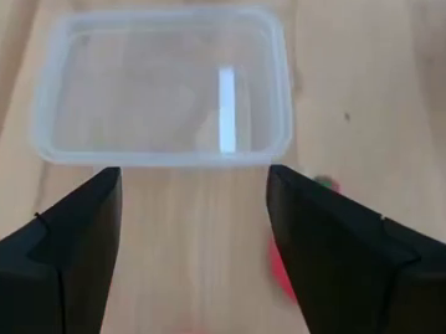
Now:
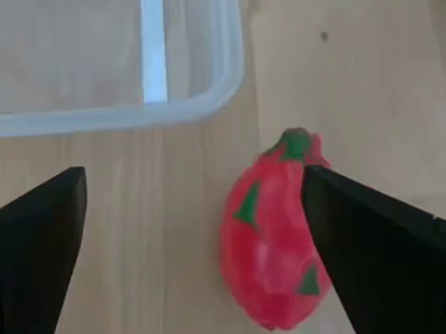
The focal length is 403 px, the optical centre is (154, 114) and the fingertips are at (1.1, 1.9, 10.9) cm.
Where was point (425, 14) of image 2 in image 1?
[420, 107]
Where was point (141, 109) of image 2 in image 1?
[216, 157]
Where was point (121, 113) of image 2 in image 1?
[201, 157]
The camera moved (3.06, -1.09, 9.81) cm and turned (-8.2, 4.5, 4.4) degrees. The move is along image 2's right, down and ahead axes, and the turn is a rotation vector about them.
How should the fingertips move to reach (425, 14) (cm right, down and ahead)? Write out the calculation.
Same point in image 1: (420, 107)
Lens distortion: small
Corrected for the turn = (420, 107) rotated by (8.2, -4.5, -4.4) degrees = (377, 32)
Shift in x = 377 − 425 = -48 px
Pixels from centre = 377 − 154 = 223 px
Depth = (focal length × move right − pixels from centre × move ahead) / shift = (403 × 3.06 − 223 × 9.81) / (-48) = (1233.18 − 2187.63) / (-48) = -954.45 / (-48) = 19.9 cm
Right of the camera ≈ 13.6 cm
Down from the camera ≈ -5.0 cm
From the fingertips = (right, down, depth) − fingertips = (13.6, -5.0, 19.9) − (1.1, 1.9, 10.9) = (12.5, -6.9, 9.0) cm
If I closed now, would that point be between the fingertips? no
